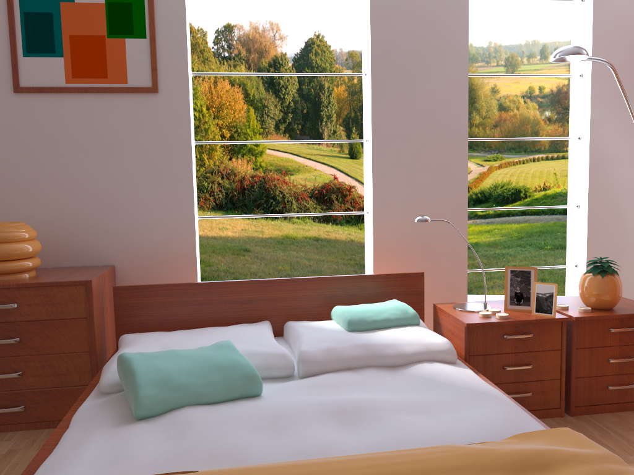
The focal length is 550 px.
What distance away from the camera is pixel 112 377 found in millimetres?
1855

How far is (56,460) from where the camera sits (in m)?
1.40

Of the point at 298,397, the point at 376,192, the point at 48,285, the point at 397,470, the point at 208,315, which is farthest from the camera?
the point at 376,192

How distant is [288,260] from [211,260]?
68 centimetres

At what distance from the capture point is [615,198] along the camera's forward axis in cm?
299

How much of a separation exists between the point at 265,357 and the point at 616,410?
1.52 m

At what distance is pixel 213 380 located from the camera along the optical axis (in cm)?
173

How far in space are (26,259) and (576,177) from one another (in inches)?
111

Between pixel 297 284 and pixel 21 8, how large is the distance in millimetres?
1777

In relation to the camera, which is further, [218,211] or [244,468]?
[218,211]

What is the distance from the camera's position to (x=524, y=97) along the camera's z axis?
185 inches

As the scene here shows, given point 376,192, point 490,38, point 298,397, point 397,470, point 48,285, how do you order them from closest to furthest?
point 397,470 → point 298,397 → point 48,285 → point 376,192 → point 490,38

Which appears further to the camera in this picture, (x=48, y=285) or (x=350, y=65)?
(x=350, y=65)

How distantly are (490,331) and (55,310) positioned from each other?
5.82 feet

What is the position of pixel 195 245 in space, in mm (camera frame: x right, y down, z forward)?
(-596, 41, 2705)

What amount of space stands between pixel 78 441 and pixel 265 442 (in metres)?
0.51

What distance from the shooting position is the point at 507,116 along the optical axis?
186 inches

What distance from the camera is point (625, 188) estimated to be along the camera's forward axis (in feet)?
9.82

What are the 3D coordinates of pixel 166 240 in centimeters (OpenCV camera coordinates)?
(-74, 1, 268)

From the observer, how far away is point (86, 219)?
2.62 meters

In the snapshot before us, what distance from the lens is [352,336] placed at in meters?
2.14

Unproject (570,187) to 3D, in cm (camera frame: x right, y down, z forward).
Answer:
(144, -29, 312)

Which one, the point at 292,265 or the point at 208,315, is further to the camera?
the point at 292,265
